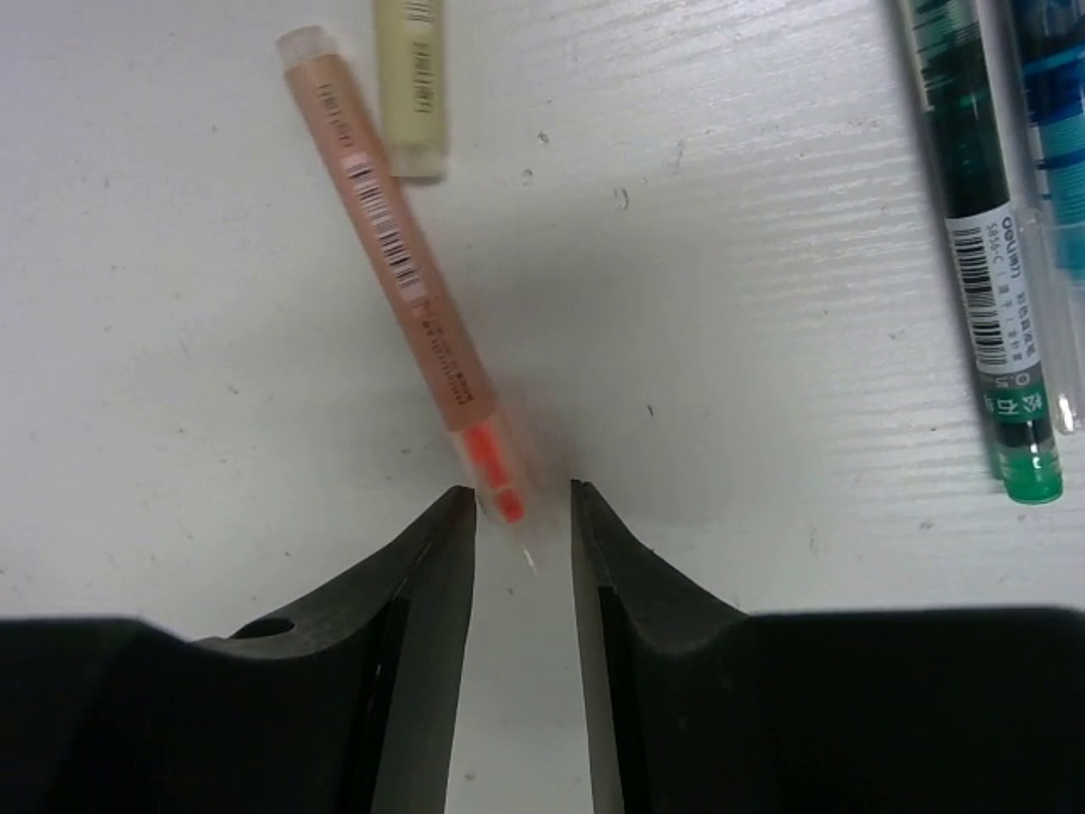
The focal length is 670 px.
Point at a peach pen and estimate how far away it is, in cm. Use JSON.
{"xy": [322, 83], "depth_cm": 12.9}
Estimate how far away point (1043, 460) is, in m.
0.13
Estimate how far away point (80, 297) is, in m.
0.16
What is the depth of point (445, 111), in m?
0.13
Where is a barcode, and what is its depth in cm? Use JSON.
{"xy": [360, 170], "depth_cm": 13.2}
